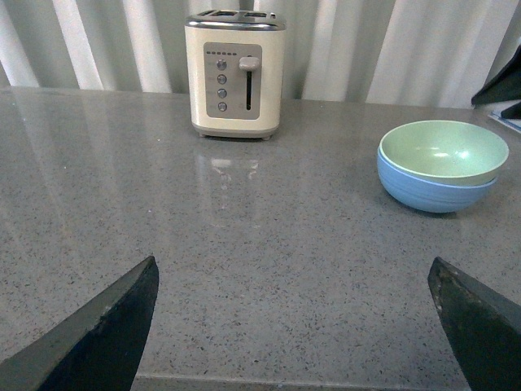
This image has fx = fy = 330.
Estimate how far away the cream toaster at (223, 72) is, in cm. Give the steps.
Physical size ≈ 14.1 cm
Edge pixels: (188, 71), (282, 76)
Size in the image = sqrt((282 - 188)^2 + (76 - 71)^2) = 94 px
Distance from the camera = focal length * physical size / size in the image = 330 * 14.1 / 94 = 49.5 cm
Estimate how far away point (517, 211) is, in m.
0.40
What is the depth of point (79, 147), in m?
0.52
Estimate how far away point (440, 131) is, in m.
0.42
